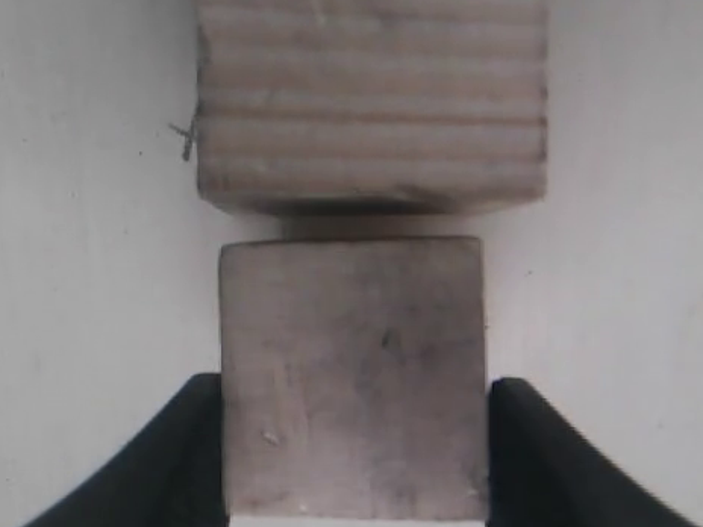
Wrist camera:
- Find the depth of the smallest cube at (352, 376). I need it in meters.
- 0.110 m.
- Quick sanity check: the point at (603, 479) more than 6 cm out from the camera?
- Yes.
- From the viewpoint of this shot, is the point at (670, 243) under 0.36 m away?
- Yes.
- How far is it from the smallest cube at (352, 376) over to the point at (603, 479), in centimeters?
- 3.7 cm.
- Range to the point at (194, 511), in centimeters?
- 9.8 cm.
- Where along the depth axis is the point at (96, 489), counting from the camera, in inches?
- 3.3 in.
